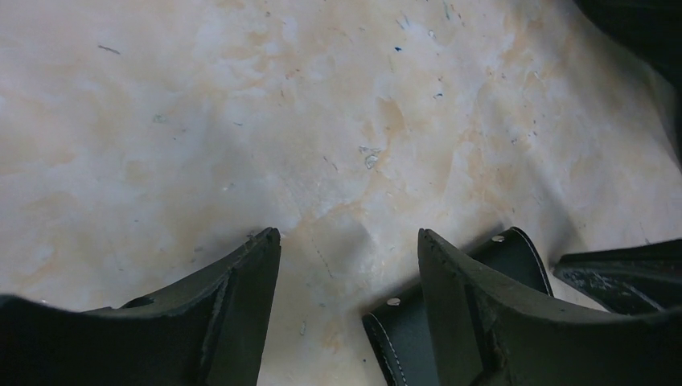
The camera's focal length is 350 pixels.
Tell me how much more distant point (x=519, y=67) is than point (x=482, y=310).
roughly 14.2 cm
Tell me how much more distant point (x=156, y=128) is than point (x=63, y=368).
roughly 9.6 cm
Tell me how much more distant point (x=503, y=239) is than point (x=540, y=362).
roughly 13.4 cm
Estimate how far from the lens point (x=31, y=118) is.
roughly 12.3 cm
